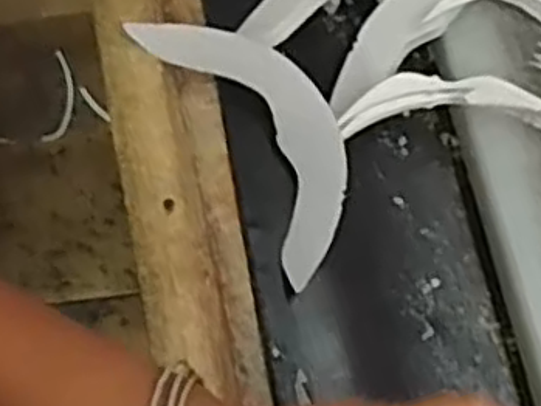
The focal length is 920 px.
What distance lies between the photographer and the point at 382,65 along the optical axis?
1.775ft

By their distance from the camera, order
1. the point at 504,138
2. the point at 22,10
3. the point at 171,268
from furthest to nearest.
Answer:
the point at 22,10 > the point at 504,138 > the point at 171,268

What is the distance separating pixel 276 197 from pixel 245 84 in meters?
0.07

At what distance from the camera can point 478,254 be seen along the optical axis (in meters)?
0.54

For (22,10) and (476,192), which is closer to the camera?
(476,192)

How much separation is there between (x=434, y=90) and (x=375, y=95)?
0.107 ft

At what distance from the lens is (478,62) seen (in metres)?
0.54

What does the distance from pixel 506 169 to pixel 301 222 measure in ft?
0.39

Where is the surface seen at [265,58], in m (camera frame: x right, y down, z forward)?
(-0.003, -0.082, 0.521)

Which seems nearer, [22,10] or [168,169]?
[168,169]

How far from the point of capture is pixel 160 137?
0.50 meters

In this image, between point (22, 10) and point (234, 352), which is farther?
point (22, 10)

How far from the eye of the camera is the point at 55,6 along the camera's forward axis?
5.265 ft

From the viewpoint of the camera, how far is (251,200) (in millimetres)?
521

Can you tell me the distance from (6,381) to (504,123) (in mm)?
313

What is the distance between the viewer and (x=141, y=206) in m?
0.48

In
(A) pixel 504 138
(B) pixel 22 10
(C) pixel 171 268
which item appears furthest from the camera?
(B) pixel 22 10

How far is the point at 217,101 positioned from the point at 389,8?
0.376 ft

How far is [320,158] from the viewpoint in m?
0.52

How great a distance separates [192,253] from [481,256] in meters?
0.17

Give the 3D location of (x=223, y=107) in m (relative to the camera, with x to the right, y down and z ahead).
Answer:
(-0.027, -0.056, 0.535)

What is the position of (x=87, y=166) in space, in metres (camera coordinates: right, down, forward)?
(-0.299, -0.060, 1.487)

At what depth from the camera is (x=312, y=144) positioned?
520 millimetres
